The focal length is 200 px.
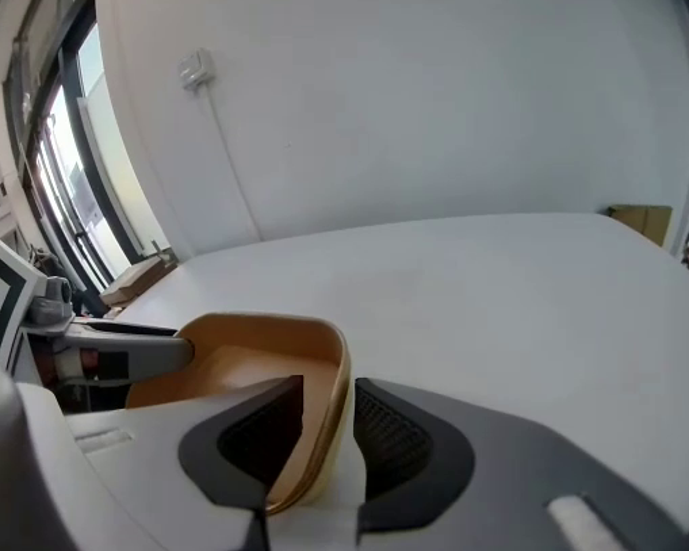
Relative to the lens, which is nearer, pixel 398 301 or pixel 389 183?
pixel 398 301

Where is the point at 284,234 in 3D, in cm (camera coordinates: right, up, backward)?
(-16.2, 11.2, -54.0)

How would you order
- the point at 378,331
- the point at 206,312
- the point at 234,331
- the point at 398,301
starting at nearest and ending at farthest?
the point at 234,331, the point at 378,331, the point at 398,301, the point at 206,312

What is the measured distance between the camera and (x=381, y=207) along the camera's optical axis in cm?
47.0

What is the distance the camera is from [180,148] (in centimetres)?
41.9

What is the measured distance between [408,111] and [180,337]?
0.52 m

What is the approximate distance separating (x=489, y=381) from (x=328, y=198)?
46.3cm

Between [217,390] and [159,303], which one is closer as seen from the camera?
[217,390]

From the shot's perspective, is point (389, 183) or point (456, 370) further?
point (389, 183)

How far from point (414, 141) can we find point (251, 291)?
17.24 inches

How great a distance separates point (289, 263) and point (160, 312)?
306 millimetres

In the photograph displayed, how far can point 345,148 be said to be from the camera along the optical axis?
1.337 ft

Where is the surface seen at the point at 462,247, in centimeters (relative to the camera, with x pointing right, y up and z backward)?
(16.9, 4.1, -27.3)

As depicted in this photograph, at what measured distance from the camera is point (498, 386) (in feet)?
0.37

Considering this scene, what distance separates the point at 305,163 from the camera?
1.424ft

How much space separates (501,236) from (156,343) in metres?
0.43

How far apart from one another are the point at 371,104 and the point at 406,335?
44.1 centimetres

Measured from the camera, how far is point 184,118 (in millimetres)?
373

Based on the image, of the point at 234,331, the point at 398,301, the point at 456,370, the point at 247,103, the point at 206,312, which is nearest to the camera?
the point at 456,370

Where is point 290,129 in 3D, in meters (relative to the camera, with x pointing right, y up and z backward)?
(-0.117, 0.328, -0.393)

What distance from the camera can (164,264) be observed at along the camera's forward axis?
1.889 feet

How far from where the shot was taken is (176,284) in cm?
43.6

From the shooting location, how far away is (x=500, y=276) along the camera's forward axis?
0.666 ft
